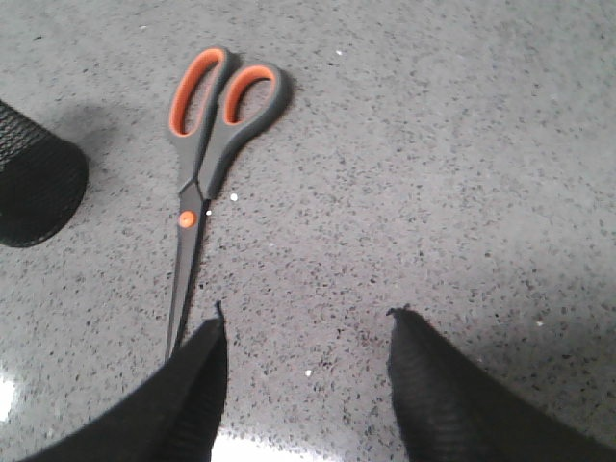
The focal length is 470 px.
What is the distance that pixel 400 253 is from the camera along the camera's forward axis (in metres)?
0.236

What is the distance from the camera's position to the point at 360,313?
0.231 m

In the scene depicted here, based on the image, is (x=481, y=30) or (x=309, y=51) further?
(x=309, y=51)

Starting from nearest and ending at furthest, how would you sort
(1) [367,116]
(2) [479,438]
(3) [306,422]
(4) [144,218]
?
(2) [479,438] < (3) [306,422] < (1) [367,116] < (4) [144,218]

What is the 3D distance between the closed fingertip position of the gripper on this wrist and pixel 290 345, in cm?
12.3

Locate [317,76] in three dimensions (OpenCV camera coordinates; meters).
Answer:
(0.003, -0.090, 0.293)

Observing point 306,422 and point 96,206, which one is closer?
point 306,422

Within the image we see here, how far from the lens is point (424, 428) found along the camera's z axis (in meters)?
0.090

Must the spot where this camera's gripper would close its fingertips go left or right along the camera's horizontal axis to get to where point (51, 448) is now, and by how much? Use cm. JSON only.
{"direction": "left", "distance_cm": 3.7}

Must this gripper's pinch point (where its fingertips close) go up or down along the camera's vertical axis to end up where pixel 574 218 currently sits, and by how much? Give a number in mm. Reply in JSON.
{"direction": "up", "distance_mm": 33}

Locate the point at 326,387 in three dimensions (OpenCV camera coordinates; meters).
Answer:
(0.007, 0.079, 0.224)

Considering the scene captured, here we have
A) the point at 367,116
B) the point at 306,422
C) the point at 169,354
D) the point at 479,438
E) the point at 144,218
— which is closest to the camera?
the point at 479,438

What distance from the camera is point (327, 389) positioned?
0.223 meters

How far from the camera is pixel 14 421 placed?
0.268 m

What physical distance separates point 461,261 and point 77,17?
14.15 inches

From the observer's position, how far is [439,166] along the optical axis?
247mm

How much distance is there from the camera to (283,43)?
31.2 centimetres

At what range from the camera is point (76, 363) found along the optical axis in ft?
0.885

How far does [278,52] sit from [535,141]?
168 millimetres

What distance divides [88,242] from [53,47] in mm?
187

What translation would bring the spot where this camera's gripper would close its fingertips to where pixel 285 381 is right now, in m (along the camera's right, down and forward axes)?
(-0.013, 0.046, 0.113)

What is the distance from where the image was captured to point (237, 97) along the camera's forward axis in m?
0.297

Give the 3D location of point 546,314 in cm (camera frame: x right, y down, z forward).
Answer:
(10.2, 4.1, 20.7)

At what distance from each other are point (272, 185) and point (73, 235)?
13.7 cm

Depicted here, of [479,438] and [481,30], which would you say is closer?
[479,438]

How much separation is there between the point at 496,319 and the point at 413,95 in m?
0.130

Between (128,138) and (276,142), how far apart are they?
11.0cm
